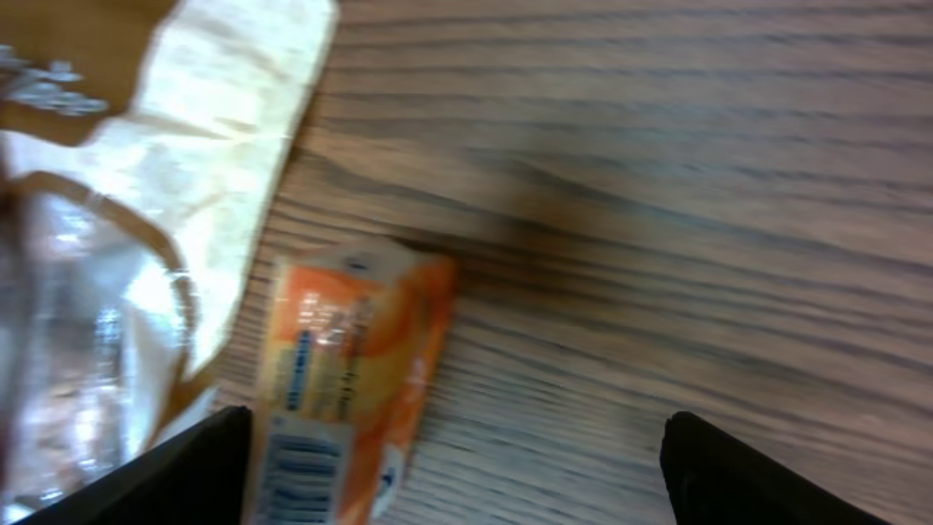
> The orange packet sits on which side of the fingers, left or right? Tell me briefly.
Hmm, left.
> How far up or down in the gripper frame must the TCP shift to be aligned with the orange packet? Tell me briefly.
3.3 cm up.
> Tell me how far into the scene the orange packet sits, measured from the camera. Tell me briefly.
8.0 cm or so.
